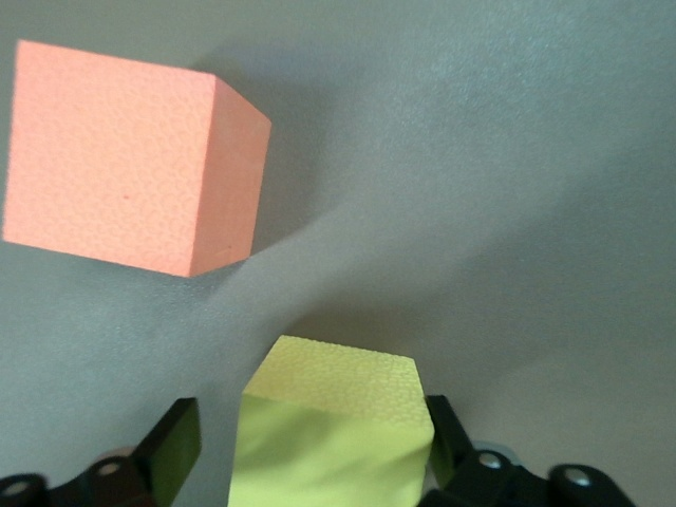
In this image, the depth of pixel (x=154, y=121) is roughly 112 mm.
From where the picture was taken, pixel (x=226, y=163) is about 128 mm away.
The camera is separated from pixel (x=258, y=324) by 182 mm.
From the lens, pixel (x=181, y=121) is about 111 mm away.
The distance between the camera and pixel (x=586, y=325) comes out to 173 mm.
The distance from the camera to pixel (x=51, y=203) is 117 mm.
The distance between the lens and pixel (x=185, y=329) is 184 mm.
